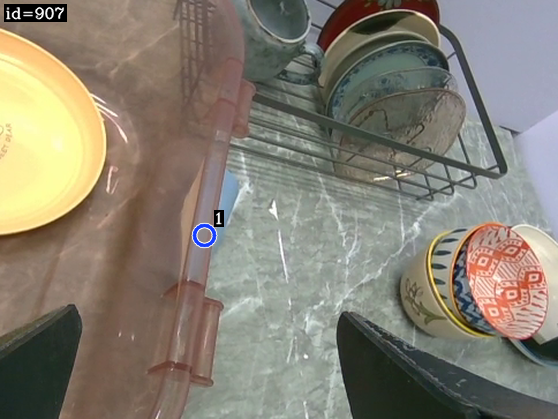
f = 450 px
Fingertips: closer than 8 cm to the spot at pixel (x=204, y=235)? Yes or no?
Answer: No.
